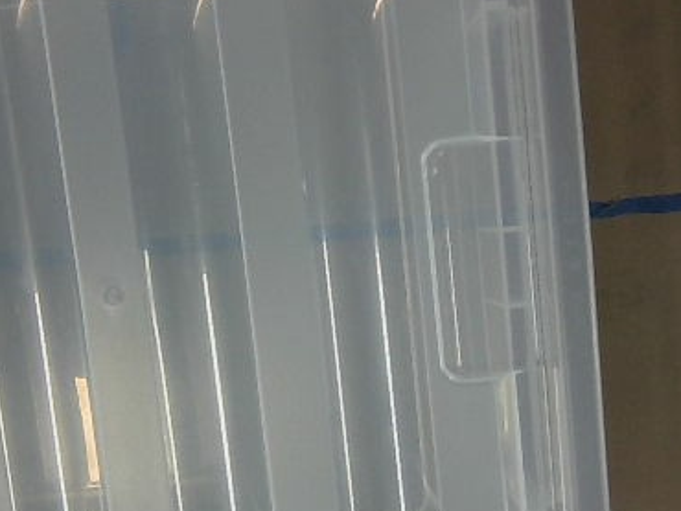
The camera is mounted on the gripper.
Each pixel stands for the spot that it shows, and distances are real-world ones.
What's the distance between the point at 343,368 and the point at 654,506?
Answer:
19.7 cm
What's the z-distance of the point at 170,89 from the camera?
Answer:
46.3 cm
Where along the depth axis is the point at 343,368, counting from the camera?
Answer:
46.9 cm
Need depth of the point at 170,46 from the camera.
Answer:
46.1 cm
